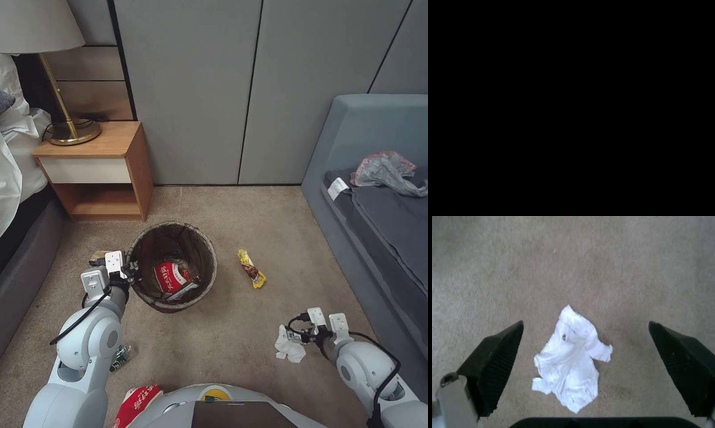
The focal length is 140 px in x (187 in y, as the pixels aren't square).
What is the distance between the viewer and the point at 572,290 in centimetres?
24.2

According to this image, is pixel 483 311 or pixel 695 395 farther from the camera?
pixel 483 311

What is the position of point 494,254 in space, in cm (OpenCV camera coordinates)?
(-14.0, -8.9, 25.5)

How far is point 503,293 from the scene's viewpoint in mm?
242

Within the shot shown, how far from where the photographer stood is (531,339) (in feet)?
0.774

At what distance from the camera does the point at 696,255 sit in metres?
0.251

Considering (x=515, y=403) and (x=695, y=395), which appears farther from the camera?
(x=515, y=403)

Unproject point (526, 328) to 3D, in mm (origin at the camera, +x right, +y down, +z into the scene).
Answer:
(-78, 9, 237)

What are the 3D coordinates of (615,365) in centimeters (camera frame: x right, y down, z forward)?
(7.0, 5.4, 23.3)

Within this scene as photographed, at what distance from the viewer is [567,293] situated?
0.241 metres

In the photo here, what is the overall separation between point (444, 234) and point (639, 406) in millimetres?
415

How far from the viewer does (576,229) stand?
25.8 centimetres

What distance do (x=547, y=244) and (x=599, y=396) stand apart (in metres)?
0.213

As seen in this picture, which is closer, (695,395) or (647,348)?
(695,395)

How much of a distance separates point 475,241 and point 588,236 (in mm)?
207

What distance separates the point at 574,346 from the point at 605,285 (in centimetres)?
9.2

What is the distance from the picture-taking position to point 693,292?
244 millimetres

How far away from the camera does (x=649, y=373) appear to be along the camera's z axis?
0.232m

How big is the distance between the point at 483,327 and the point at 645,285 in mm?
278

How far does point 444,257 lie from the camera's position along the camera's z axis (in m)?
0.269

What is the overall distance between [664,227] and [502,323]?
0.308 meters
